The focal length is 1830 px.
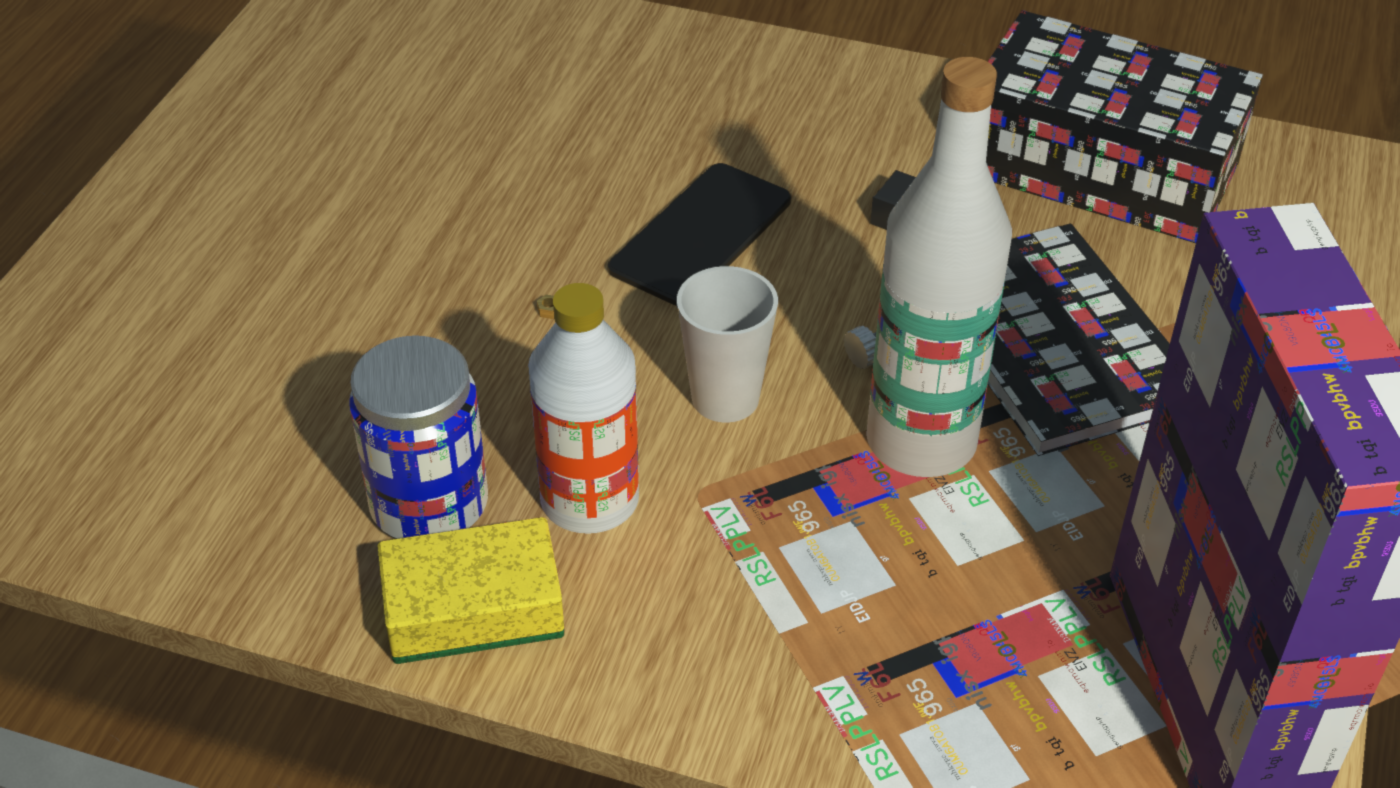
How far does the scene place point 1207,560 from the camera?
99.5 cm

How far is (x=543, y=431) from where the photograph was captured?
1137 mm

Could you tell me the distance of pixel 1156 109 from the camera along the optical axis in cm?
136.9

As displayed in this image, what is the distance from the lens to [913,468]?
1221 millimetres

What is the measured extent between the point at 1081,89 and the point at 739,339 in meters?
0.381

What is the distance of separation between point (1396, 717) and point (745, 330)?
1210mm

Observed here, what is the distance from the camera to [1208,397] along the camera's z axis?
3.185 ft

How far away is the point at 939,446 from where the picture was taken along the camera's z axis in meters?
1.205

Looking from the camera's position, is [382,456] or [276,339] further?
[276,339]

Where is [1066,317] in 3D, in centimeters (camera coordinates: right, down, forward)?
(26.3, -5.5, 131.4)

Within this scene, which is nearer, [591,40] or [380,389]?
[380,389]

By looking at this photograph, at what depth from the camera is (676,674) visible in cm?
111.2

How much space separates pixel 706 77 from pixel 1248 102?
44.3cm

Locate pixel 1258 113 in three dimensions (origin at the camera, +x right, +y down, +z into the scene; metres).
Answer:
(0.865, -0.435, 2.834)

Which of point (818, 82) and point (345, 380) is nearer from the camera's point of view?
point (345, 380)

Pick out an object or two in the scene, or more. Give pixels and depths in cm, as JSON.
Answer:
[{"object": "bottle", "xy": [941, 291], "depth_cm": 110.7}, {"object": "jar", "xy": [418, 437], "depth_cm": 111.0}]

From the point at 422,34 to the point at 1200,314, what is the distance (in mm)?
840

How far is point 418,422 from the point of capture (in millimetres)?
1103
